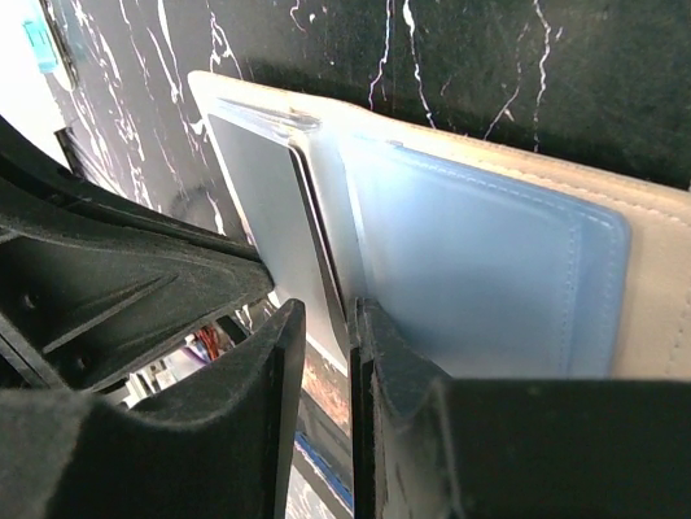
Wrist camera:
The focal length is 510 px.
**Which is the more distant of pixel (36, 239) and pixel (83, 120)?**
Pixel (83, 120).

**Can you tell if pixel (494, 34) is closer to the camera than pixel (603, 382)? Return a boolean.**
False

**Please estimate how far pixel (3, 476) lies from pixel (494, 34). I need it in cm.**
8.6 centimeters.

